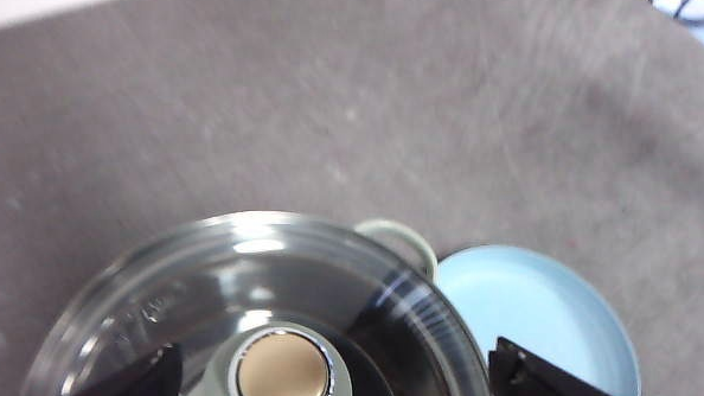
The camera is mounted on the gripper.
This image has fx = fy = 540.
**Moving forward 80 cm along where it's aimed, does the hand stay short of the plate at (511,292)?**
no

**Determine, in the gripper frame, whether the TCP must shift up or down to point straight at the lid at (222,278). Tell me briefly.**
Go down.

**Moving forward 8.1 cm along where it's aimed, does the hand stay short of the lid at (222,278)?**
yes

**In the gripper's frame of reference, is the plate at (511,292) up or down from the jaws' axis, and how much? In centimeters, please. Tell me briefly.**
The gripper should go 14.3 cm down.

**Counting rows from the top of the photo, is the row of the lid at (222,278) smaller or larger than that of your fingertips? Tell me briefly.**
The row number is smaller for the lid at (222,278).

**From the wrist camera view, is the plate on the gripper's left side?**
no

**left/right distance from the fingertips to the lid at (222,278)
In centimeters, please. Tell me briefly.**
Roughly 7.2 cm to the left.

